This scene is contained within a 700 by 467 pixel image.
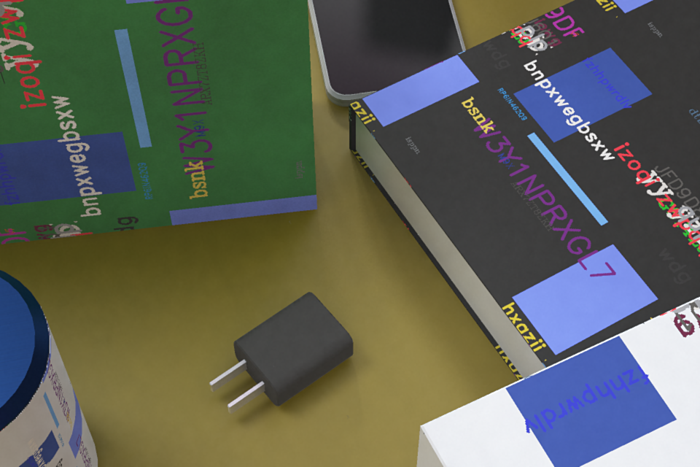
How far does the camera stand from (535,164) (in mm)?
587

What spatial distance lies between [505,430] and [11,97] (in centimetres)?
22.7

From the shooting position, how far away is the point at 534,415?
0.477 metres

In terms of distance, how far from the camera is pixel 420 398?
563 millimetres

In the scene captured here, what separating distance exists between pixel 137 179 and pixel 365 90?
0.125 meters

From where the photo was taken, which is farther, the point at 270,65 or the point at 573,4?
the point at 573,4

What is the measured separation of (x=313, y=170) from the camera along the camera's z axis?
59.0 cm

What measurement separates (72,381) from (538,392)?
202 millimetres

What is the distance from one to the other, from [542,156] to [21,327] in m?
0.243

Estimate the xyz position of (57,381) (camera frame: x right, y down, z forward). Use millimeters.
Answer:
(-101, 51, 469)

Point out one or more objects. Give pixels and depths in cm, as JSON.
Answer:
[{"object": "charger", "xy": [289, 352], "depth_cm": 55.6}]

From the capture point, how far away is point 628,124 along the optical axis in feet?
1.963

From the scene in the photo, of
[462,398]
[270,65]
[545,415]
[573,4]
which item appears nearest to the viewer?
[545,415]

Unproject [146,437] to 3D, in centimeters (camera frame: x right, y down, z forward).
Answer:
(-8.3, 8.3, 55.4)

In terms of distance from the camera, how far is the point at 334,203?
61.7cm

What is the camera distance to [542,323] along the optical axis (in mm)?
544

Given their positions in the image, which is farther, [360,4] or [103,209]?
[360,4]

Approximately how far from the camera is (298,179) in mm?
594
